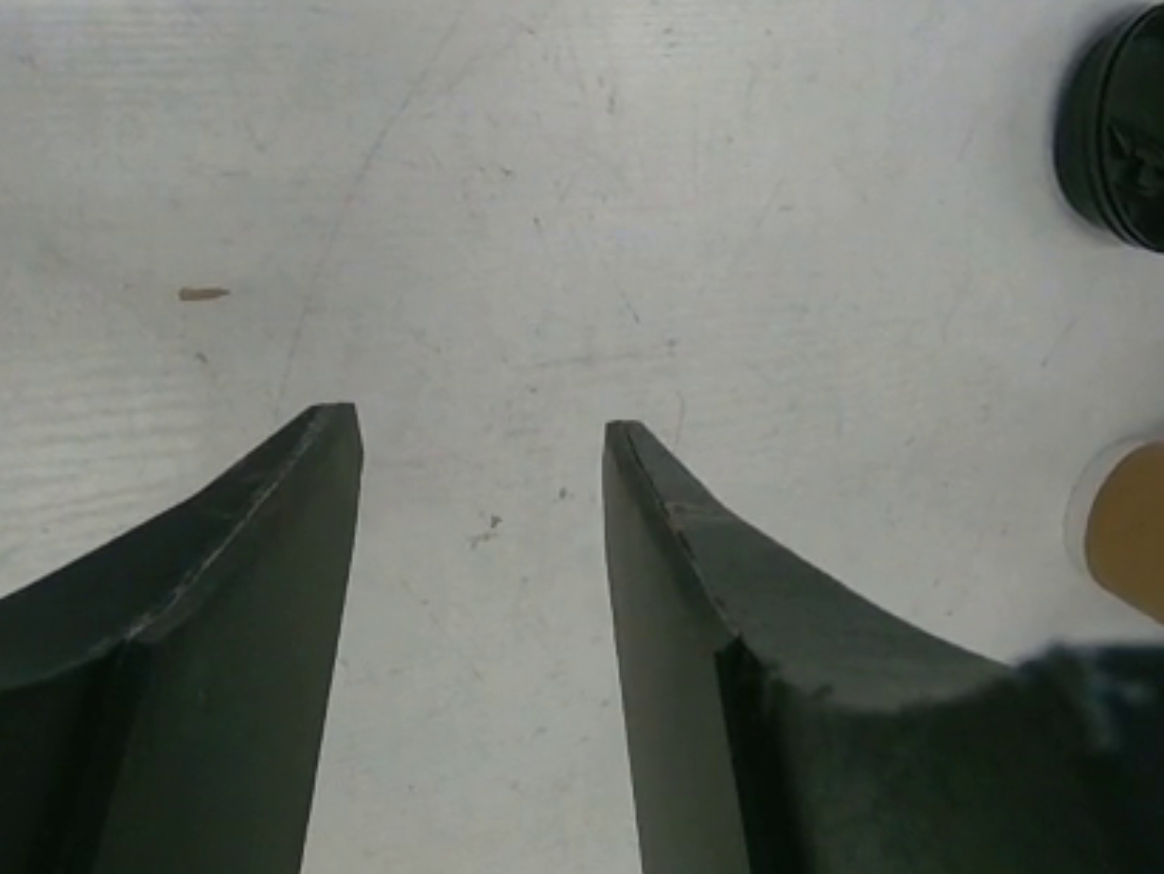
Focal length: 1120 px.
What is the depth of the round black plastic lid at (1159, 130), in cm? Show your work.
Physical size ≈ 8.8 cm
Opposite edges: (1159, 7), (1159, 251)
Size in pixels = 251 - 7 = 244 px
Depth = focal length × physical size / size in pixels = 1120 × 8.8 / 244 = 40.4 cm
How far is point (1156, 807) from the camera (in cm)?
3.0
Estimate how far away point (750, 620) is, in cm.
8.1
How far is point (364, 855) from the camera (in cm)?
34.2
